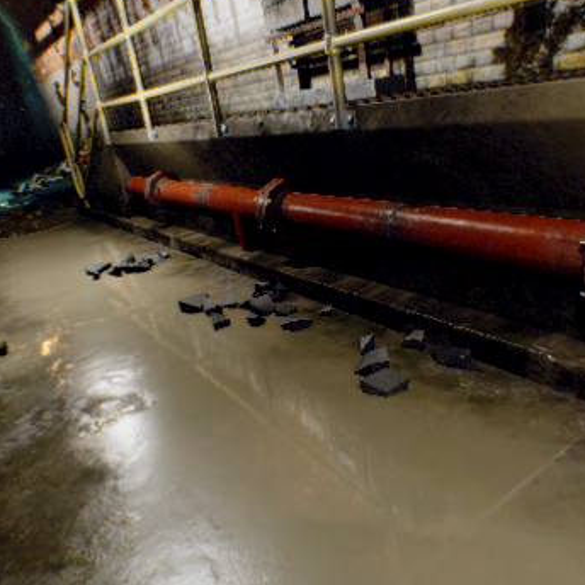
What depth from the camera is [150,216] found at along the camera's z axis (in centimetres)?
554

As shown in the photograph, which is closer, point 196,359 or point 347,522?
point 347,522

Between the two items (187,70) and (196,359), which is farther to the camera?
(187,70)

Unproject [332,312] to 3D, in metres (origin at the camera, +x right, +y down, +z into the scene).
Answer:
(0.21, 0.10, 2.78)

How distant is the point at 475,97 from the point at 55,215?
6.36 m

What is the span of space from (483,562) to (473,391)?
73cm

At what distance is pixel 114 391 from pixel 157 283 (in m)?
1.53

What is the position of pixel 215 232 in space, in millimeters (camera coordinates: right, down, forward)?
(-594, -481, 4287)

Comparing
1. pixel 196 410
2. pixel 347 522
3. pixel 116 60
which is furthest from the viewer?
pixel 116 60

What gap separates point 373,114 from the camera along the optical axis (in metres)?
2.23

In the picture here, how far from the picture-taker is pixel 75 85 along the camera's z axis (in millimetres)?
11131

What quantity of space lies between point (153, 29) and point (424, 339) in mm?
6558

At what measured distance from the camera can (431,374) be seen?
2035 millimetres

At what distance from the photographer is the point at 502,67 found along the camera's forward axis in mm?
3129

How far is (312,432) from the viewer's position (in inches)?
71.7

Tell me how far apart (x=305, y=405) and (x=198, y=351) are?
791mm

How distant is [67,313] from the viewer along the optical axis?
11.3 feet

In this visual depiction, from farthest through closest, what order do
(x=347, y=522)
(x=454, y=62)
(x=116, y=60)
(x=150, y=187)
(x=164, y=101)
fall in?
(x=116, y=60) → (x=164, y=101) → (x=150, y=187) → (x=454, y=62) → (x=347, y=522)

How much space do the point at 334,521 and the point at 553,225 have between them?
1.16 metres

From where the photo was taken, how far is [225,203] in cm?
370

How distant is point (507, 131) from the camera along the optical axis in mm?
1751

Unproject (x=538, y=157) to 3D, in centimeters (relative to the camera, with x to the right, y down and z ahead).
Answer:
(82, -45, 176)

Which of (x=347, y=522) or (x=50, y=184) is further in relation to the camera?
(x=50, y=184)
